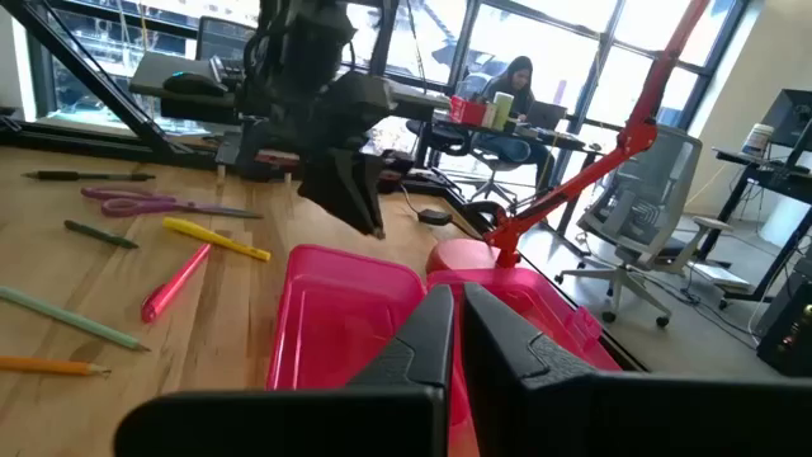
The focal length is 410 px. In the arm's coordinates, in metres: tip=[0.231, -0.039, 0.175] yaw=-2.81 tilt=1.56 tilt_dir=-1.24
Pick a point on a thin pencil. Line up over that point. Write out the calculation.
Thin pencil: at (20, 363)
Going straight down, the gripper lands: below the image
Error right in the image ≈ -0.241 m
Error up in the image ≈ 0.124 m
Image right, in the arm's axes = (cos(yaw), sin(yaw)) = (cos(-2.81), sin(-2.81)) = (-0.946, -0.326)
Image up, in the arm's axes = (-sin(yaw), cos(yaw)) = (0.326, -0.946)
Move = error right · image right + error up · image up = -0.241 · (-0.946, -0.326) + 0.124 · (0.326, -0.946) = (0.268, -0.039) m
New position = tip + move = (0.231, -0.039) + (0.268, -0.039) = (0.499, -0.078) m
Length of the move = √(0.268² + (-0.039)²) = 0.271 m
Lined up before the move (within 0.02 m)? 0.271 ≥ 0.02, so no
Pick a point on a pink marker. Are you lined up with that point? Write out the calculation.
Pink marker: at (161, 296)
Going straight down, the gripper lands: below the image
Error right in the image ≈ -0.201 m
Error up in the image ≈ 0.215 m
Image right, in the arm's axes = (cos(yaw), sin(yaw)) = (cos(-2.81), sin(-2.81)) = (-0.946, -0.326)
Image up, in the arm's axes = (-sin(yaw), cos(yaw)) = (0.326, -0.946)
Move = error right · image right + error up · image up = -0.201 · (-0.946, -0.326) + 0.215 · (0.326, -0.946) = (0.260, -0.138) m
New position = tip + move = (0.231, -0.039) + (0.260, -0.138) = (0.491, -0.177) m
Length of the move = √(0.260² + (-0.138)²) = 0.294 m
Lined up (within 0.02 m)? 0.294 ≥ 0.02, so no
